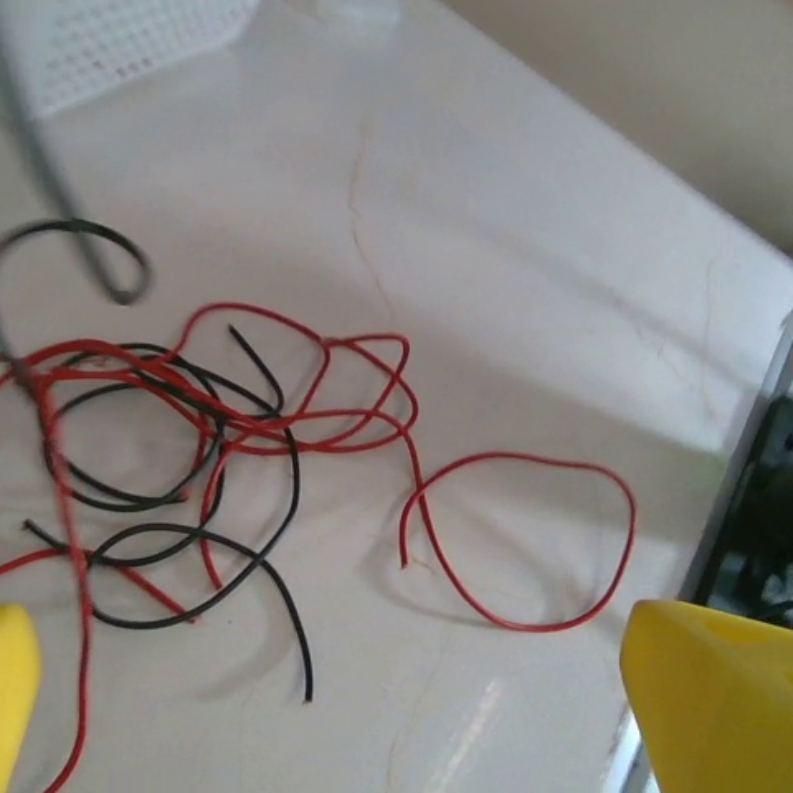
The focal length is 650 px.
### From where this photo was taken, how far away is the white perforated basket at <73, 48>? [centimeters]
Approximately 32.6 cm

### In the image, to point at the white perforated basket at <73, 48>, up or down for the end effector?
Up

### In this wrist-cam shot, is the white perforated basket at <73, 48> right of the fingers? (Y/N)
N

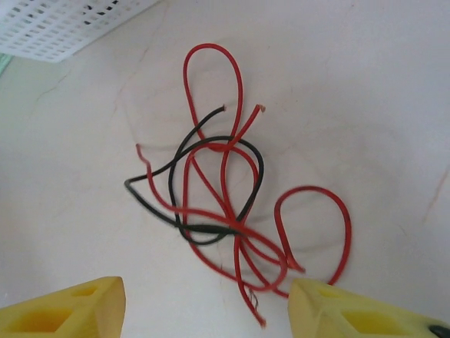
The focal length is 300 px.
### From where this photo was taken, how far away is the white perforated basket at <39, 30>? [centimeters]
Approximately 28.1 cm

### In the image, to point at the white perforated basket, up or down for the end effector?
Up

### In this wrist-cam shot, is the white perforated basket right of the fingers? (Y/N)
N

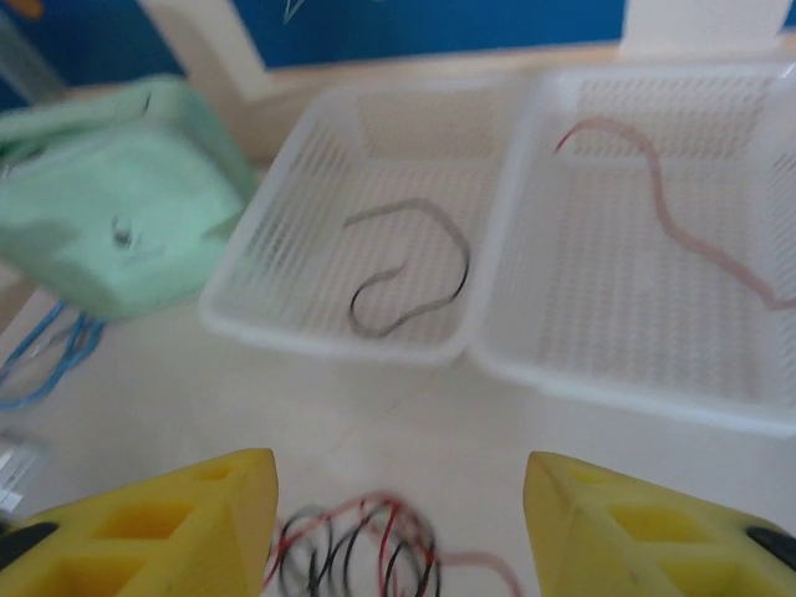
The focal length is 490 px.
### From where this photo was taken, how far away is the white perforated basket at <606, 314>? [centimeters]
Approximately 44.3 cm

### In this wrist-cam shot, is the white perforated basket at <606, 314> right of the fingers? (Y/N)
Y

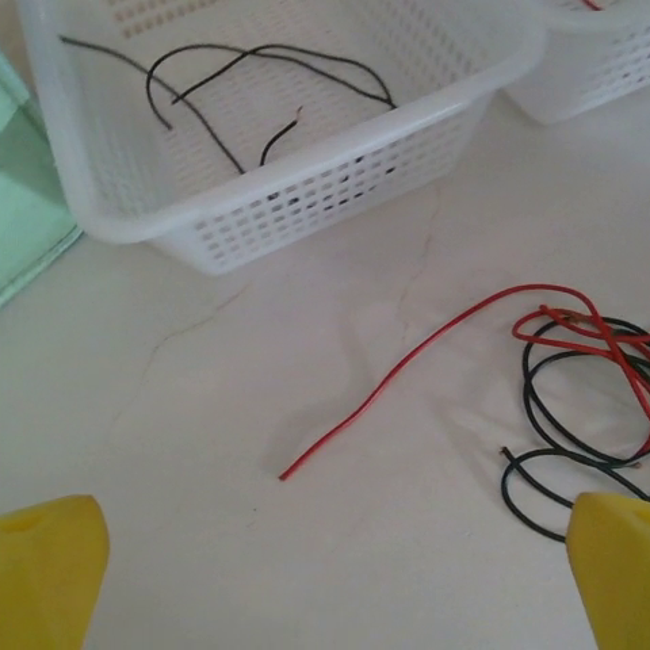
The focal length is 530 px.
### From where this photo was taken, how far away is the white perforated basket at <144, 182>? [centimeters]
Approximately 35.1 cm

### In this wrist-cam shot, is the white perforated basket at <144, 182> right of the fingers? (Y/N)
N

